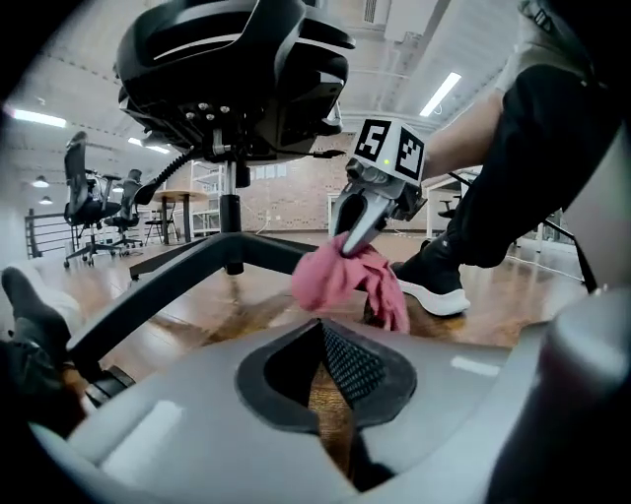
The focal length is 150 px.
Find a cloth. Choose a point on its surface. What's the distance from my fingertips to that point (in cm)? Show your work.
Where the fingertips would meet: at (326, 316), depth ≈ 11.0 cm
Cloth: at (345, 276), depth ≈ 19.8 cm
Ahead = object depth - fingertip depth = 19.8 - 11.0 = 8.8 cm
Right of the fingertips ≈ 3.2 cm
Down from the fingertips ≈ -1.5 cm
Total distance = sqrt(ahead^2 + right^2 + down^2) = sqrt(8.8^2 + 3.2^2 + (-1.5)^2) = 9.5 cm
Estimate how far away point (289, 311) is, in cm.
30.4
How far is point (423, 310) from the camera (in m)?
0.268
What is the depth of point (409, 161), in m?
0.141
